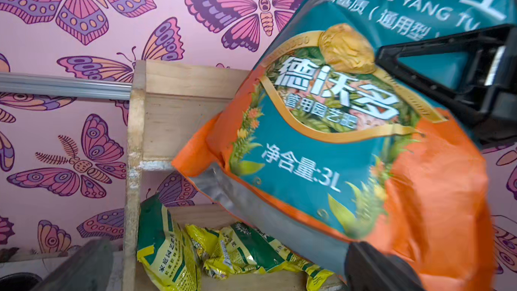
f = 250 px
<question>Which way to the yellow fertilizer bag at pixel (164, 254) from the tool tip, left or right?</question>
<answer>left</answer>
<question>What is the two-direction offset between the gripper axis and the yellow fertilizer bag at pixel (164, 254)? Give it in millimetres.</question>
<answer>left 76 and down 186</answer>
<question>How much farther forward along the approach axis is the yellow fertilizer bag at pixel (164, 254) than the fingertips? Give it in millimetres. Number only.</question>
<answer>132</answer>
